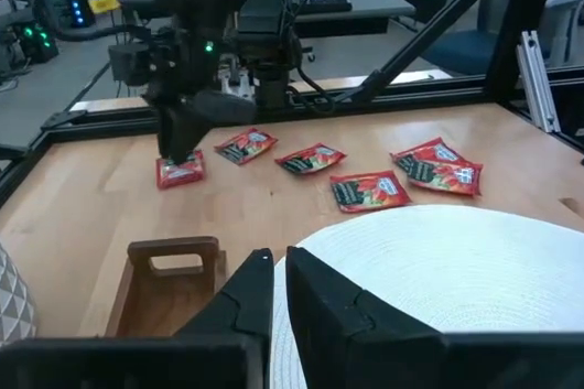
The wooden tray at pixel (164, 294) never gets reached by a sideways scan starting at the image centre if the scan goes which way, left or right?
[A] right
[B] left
A
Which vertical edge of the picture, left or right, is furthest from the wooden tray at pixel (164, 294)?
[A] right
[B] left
A
